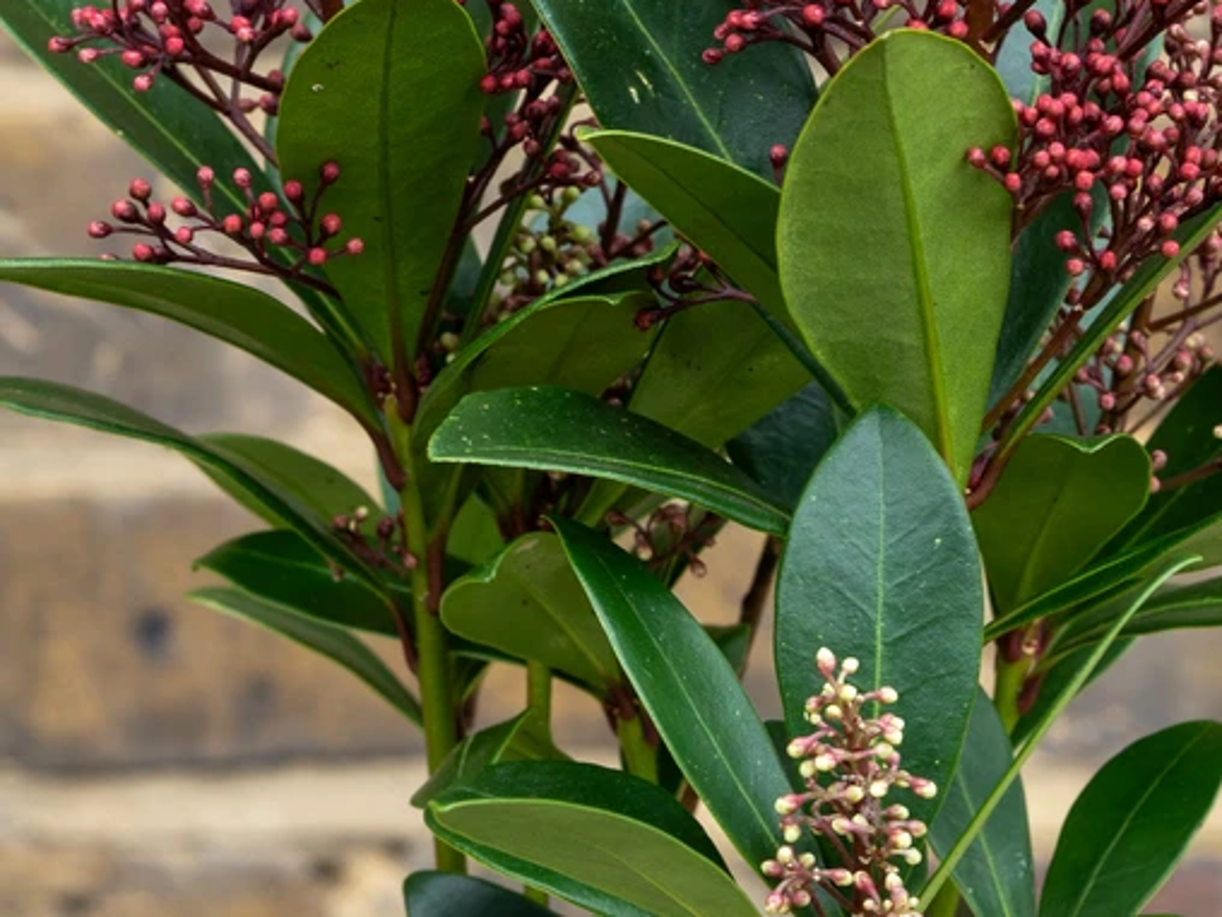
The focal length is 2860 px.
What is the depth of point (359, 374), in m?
0.555
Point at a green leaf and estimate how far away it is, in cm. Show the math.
Pixel: (905, 234)
Opposite edges: (896, 32), (958, 475)
Apparent size = √((958 - 896)² + (475 - 32)²) = 447 px
Real size ≈ 8.0 cm
Depth = focal length × real size / apparent size = 2860 × 8.0 / 447 = 51.2 cm
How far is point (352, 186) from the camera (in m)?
0.534
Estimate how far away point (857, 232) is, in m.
0.510
